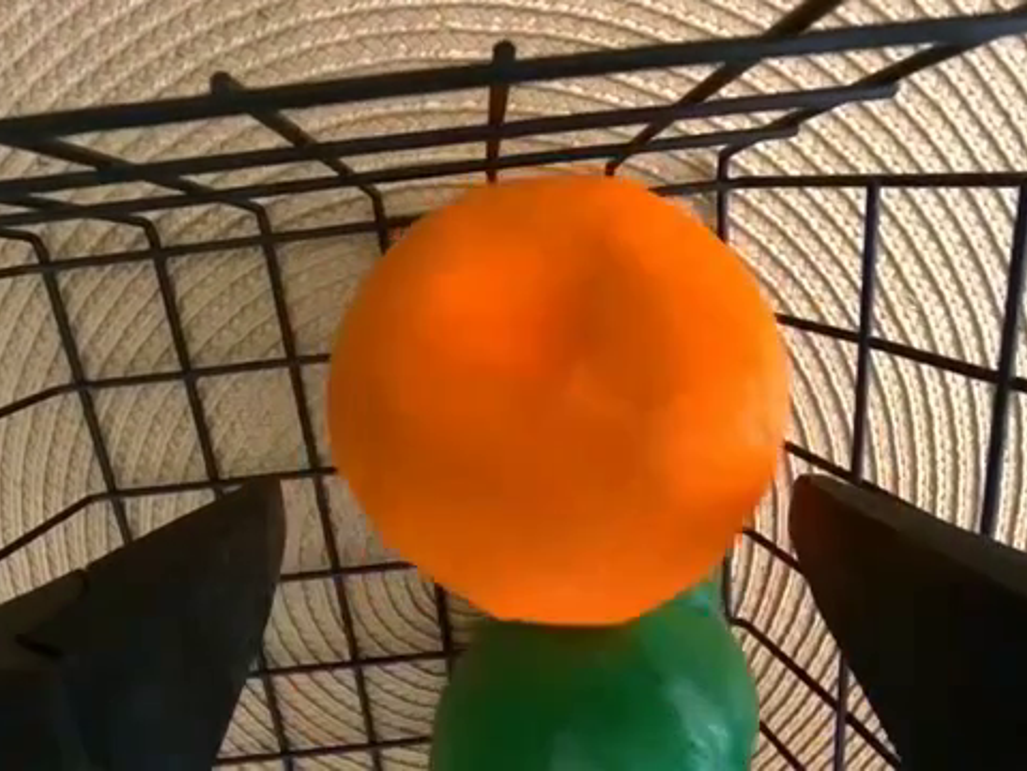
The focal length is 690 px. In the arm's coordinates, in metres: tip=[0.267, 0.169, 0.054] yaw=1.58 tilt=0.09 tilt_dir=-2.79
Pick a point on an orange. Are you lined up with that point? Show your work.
Orange: pixel (557, 397)
Where the gripper would land: (548, 504)
Gap right in the picture ~ 0.000 m
Gap up in the picture ~ 0.017 m
Picture right, in the arm's axes = (cos(yaw), sin(yaw)) = (cos(1.58), sin(1.58)) = (-0.009, 1.000)
Picture up, in the arm's axes = (-sin(yaw), cos(yaw)) = (-1.000, -0.009)
Move = gap right * picture right + gap up * picture up = 0.000 * (-0.009, 1.000) + 0.017 * (-1.000, -0.009) = (-0.017, 0.000) m
Target = tip + move = (0.267, 0.169) + (-0.017, 0.000) = (0.250, 0.169) m
Distance to move = sqrt((-0.017)**2 + 0.000**2) = 0.017 m
Lined up (within 0.02 m)? 0.017 < 0.02, so yes
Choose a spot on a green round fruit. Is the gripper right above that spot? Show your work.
Green round fruit: pixel (623, 697)
Where the gripper would land: (548, 504)
Gap right in the picture ~ 0.015 m
Gap up in the picture ~ -0.041 m
Picture right, in the arm's axes = (cos(yaw), sin(yaw)) = (cos(1.58), sin(1.58)) = (-0.009, 1.000)
Picture up, in the arm's axes = (-sin(yaw), cos(yaw)) = (-1.000, -0.009)
Move = gap right * picture right + gap up * picture up = 0.015 * (-0.009, 1.000) + (-0.041) * (-1.000, -0.009) = (0.041, 0.015) m
Target = tip + move = (0.267, 0.169) + (0.041, 0.015) = (0.308, 0.184) m
Distance to move = sqrt(0.041**2 + 0.015**2) = 0.044 m
Lined up (within 0.02 m)? 0.044 >= 0.02, so no
